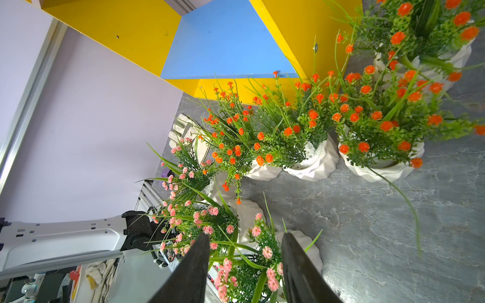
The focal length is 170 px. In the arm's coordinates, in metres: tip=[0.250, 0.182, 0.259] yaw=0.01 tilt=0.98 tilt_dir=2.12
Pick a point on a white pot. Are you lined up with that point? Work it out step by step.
White pot: pixel (314, 168)
Going straight down, the gripper lands at: (336, 222)
Offset right in the picture: about -0.004 m
Offset up in the picture: about 0.072 m
Picture right, in the arm's axes = (cos(yaw), sin(yaw)) = (cos(0.01), sin(0.01)) = (1.000, 0.010)
Picture up, in the arm's axes = (-sin(yaw), cos(yaw)) = (-0.010, 1.000)
Move = offset right * picture right + offset up * picture up = -0.004 * (1.000, 0.010) + 0.072 * (-0.010, 1.000) = (-0.005, 0.072) m
Goal = tip + move = (0.250, 0.182) + (-0.005, 0.072) = (0.245, 0.254) m
Length of the move = sqrt((-0.005)^2 + 0.072^2) = 0.072 m
Lined up (within 0.02 m)? 0.072 >= 0.02, so no
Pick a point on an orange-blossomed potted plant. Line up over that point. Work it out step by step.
Orange-blossomed potted plant: pixel (295, 144)
Going straight down, the gripper lands at: (336, 222)
Offset right in the picture: about -0.006 m
Offset up in the picture: about 0.089 m
Picture right, in the arm's axes = (cos(yaw), sin(yaw)) = (cos(0.01), sin(0.01)) = (1.000, 0.010)
Picture up, in the arm's axes = (-sin(yaw), cos(yaw)) = (-0.010, 1.000)
Move = offset right * picture right + offset up * picture up = -0.006 * (1.000, 0.010) + 0.089 * (-0.010, 1.000) = (-0.007, 0.089) m
Goal = tip + move = (0.250, 0.182) + (-0.007, 0.089) = (0.243, 0.271) m
Length of the move = sqrt((-0.007)^2 + 0.089^2) = 0.089 m
Lined up before the move (within 0.02 m)? 0.089 >= 0.02, so no
